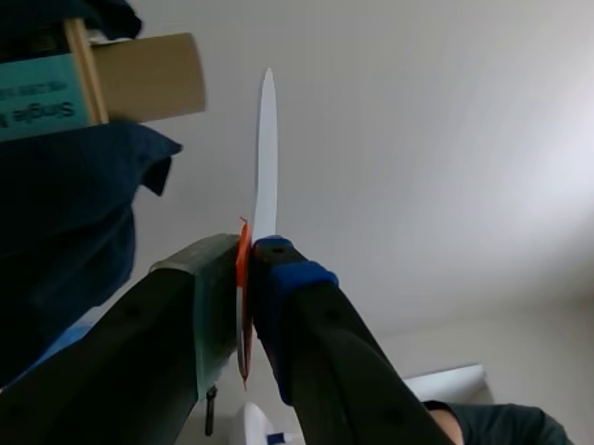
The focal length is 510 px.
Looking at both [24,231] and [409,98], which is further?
[409,98]

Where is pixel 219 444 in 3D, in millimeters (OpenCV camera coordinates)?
(-353, 1019, 2298)

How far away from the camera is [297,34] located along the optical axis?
96.9cm

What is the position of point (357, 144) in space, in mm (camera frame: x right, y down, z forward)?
(146, -189, 1252)

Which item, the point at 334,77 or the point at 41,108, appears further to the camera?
the point at 334,77

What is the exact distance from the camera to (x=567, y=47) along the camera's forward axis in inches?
43.53

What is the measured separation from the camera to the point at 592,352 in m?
2.356

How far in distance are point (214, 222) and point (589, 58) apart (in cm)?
99.2

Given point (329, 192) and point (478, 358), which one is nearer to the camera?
point (329, 192)

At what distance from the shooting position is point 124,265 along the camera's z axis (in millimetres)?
590

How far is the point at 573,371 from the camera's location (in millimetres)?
2324

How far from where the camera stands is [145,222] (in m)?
1.364

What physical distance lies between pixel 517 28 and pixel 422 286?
3.787ft

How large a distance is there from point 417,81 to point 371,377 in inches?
44.19

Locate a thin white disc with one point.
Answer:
[265, 153]

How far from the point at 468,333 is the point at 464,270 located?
2.074 feet

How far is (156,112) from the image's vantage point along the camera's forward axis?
508 mm

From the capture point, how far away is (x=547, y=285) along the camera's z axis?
7.194 feet
